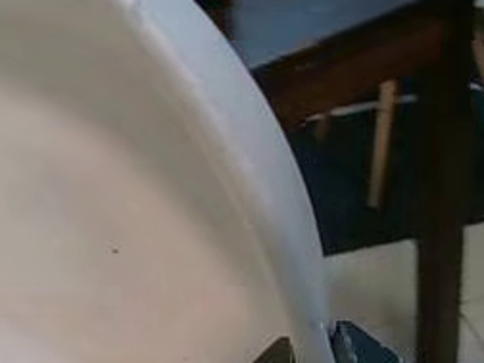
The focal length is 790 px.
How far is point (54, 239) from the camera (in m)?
0.14
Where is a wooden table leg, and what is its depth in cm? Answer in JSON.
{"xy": [446, 106], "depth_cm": 79.5}
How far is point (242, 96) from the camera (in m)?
0.07
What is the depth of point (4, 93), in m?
0.13
